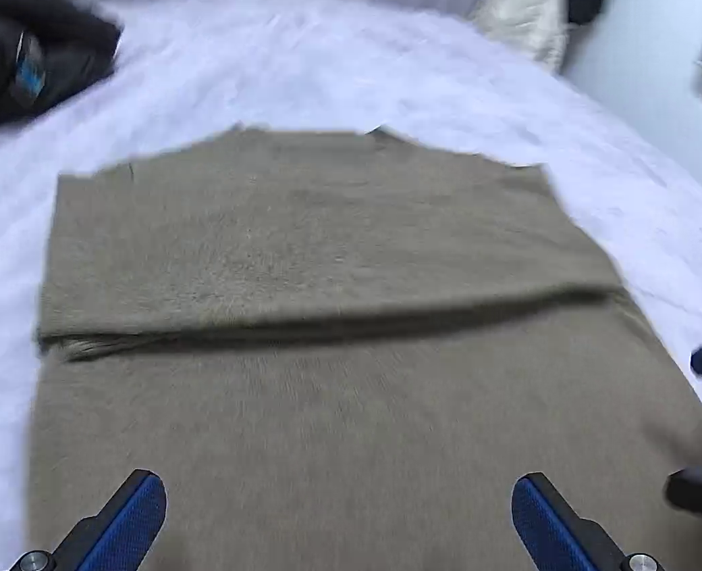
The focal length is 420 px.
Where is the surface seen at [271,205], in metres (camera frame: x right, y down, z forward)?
(-0.052, -0.054, 0.273)

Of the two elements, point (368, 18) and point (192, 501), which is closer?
point (192, 501)

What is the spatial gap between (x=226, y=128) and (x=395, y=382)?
0.284 m

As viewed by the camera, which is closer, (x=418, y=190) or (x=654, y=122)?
(x=418, y=190)

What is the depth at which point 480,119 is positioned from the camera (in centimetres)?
47.8

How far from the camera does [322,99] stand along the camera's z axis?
0.438 m

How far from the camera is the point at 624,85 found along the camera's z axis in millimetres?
1398

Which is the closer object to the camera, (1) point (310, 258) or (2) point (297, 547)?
(2) point (297, 547)

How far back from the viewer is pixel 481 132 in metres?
0.454

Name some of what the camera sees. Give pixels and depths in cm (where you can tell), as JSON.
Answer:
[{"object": "olive-brown knit garment", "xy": [332, 420], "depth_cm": 18.2}, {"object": "band", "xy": [304, 244]}]

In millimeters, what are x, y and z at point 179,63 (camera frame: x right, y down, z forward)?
(-244, -340, 521)

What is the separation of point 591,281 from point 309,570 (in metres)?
0.269

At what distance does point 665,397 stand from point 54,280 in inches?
15.61

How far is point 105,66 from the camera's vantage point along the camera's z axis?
452 millimetres

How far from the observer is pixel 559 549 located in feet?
0.233

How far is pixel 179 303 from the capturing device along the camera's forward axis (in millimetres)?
199

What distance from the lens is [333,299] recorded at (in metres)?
0.219

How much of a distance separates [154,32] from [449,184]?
72.3 centimetres
